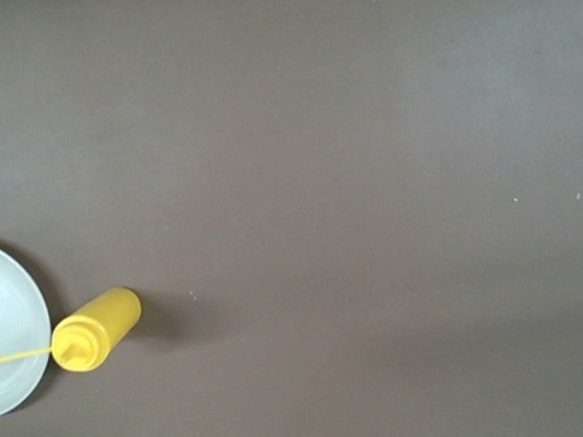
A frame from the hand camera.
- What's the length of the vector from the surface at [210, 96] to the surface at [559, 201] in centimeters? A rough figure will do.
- Roughly 38 cm.
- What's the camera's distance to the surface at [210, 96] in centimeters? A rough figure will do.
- Roughly 57 cm.
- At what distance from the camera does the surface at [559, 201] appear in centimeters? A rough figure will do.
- Roughly 59 cm.
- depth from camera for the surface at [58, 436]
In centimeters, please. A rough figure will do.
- Roughly 58 cm.
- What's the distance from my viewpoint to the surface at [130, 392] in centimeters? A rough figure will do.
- Roughly 58 cm.
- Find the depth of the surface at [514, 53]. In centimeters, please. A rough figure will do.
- Roughly 58 cm.
